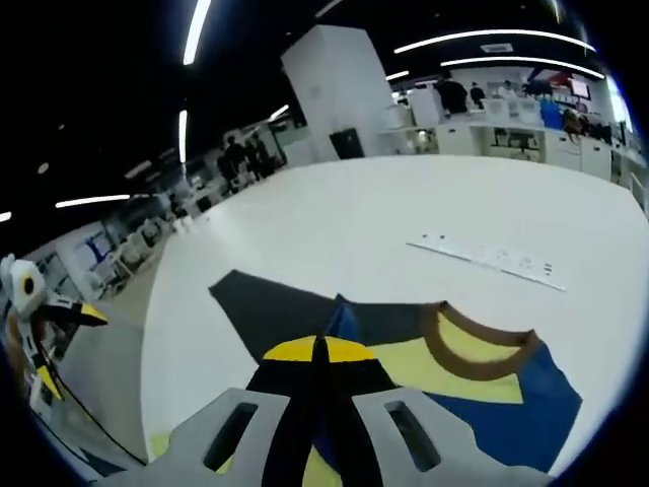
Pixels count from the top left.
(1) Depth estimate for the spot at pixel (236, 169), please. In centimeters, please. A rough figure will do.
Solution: Approximately 461 cm.
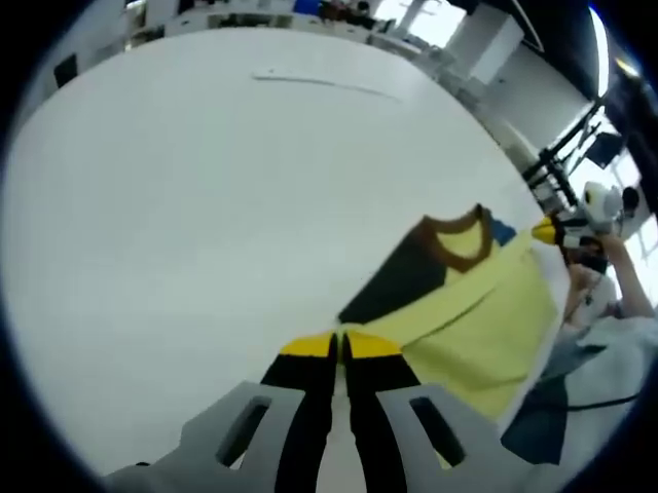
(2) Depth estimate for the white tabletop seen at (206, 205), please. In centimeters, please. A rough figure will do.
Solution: Approximately 14 cm.
